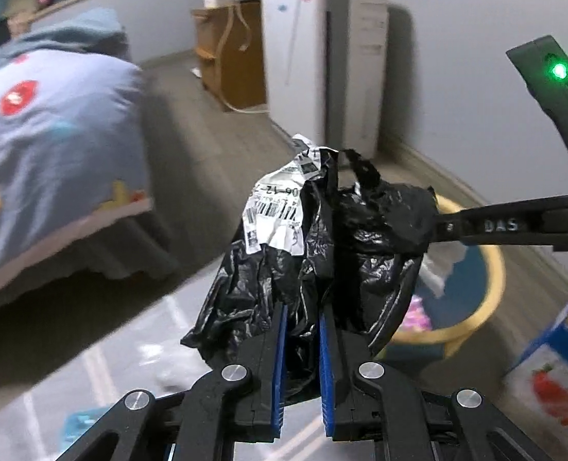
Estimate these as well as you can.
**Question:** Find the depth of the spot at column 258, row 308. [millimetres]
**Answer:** 137 millimetres

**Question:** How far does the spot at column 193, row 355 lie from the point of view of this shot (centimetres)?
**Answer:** 31.7 centimetres

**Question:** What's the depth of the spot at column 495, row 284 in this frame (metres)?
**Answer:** 0.313 metres

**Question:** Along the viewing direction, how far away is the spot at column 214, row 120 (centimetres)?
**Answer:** 131.8 centimetres

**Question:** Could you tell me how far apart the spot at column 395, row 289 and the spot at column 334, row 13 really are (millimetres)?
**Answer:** 770 millimetres

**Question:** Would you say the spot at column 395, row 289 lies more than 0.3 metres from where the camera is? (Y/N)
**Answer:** N

